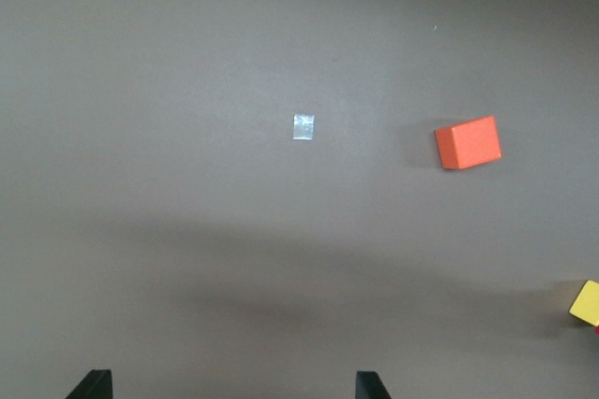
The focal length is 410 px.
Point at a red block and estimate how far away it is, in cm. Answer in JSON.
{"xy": [467, 144], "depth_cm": 46.1}
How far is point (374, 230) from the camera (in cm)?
52.8
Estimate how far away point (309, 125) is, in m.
0.508
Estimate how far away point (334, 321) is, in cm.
54.7
